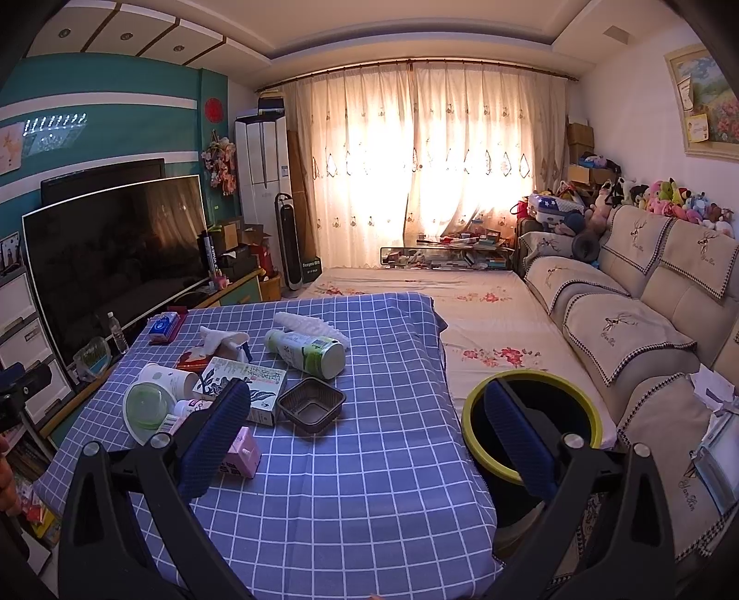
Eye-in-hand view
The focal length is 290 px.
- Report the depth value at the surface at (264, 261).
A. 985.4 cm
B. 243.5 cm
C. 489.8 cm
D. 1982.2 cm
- B. 243.5 cm
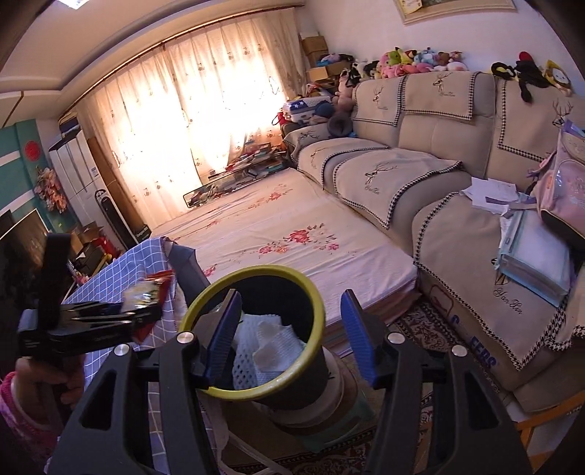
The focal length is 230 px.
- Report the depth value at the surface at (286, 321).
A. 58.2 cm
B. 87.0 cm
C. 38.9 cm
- C. 38.9 cm
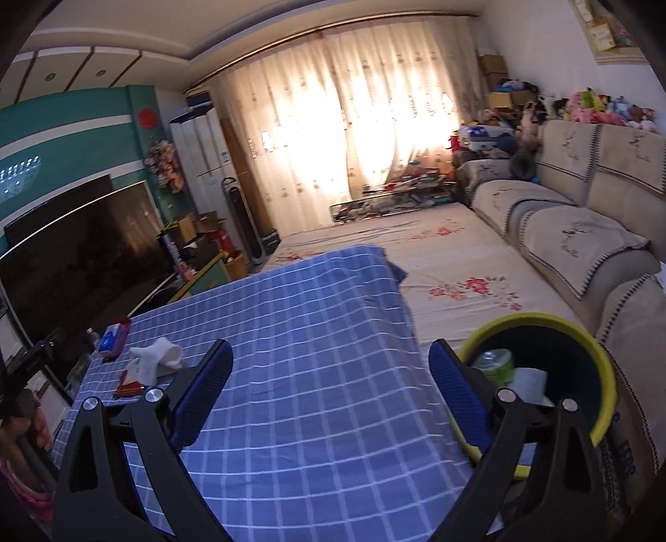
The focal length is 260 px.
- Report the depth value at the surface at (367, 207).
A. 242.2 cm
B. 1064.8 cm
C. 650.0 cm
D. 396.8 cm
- A. 242.2 cm
